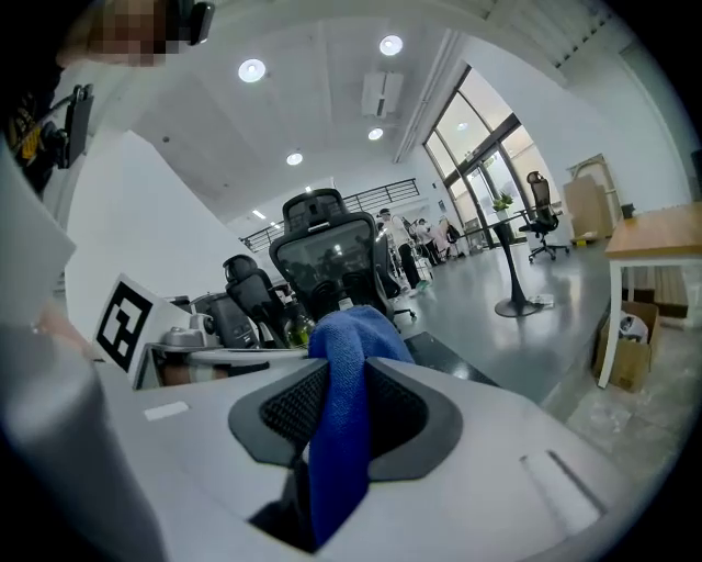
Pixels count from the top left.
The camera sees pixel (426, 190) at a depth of 5.1 metres.
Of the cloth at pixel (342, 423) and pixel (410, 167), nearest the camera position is the cloth at pixel (342, 423).
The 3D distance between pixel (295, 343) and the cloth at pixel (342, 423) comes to 0.2 metres.
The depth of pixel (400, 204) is 5.3 metres.
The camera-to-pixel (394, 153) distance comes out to 5.2 metres.
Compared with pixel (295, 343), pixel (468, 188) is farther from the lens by 3.6 metres.
